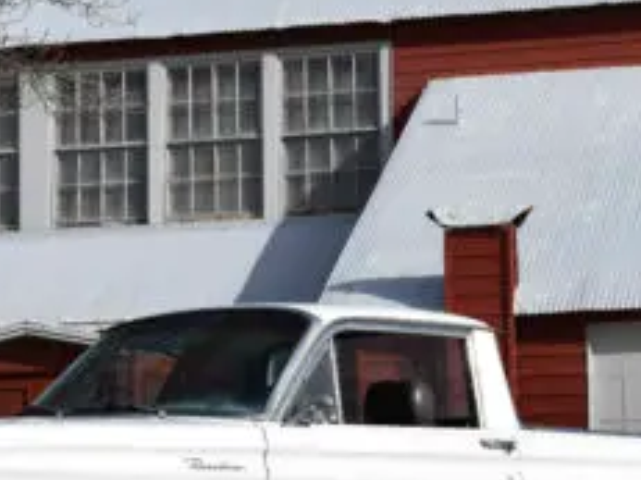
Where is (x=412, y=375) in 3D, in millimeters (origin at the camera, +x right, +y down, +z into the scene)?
(401, 595, 10812)

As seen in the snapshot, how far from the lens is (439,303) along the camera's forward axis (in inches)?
971

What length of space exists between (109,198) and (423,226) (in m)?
5.54

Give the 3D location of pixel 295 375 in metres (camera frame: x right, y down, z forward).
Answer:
(-0.10, 0.57, 10.27)

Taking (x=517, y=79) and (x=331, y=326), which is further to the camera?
(x=517, y=79)

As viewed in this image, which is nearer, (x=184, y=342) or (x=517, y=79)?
(x=184, y=342)

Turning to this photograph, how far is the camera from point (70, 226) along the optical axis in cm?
3004

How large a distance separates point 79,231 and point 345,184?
10.9 feet

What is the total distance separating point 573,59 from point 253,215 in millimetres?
4225

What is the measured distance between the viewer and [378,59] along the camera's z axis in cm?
2903

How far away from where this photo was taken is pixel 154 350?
10637 millimetres

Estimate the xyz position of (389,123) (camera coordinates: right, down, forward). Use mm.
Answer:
(810, -1361, 28974)

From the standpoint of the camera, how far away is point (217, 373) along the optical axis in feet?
34.2

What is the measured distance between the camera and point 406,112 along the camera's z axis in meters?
28.9

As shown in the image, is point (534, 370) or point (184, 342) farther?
point (534, 370)

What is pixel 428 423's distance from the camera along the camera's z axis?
1069cm

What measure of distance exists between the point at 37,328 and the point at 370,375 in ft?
51.3

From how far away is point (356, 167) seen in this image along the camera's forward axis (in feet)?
95.7

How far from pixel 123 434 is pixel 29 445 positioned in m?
0.44

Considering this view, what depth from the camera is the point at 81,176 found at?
99.3 ft

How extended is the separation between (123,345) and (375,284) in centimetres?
1445
